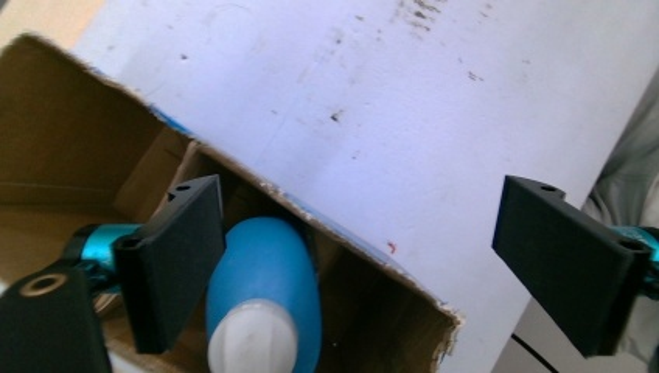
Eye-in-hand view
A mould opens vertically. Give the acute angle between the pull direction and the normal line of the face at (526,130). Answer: about 0 degrees
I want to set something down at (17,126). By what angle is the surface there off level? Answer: about 89 degrees
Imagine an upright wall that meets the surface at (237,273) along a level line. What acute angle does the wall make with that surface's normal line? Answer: about 52 degrees
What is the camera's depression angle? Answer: about 86 degrees
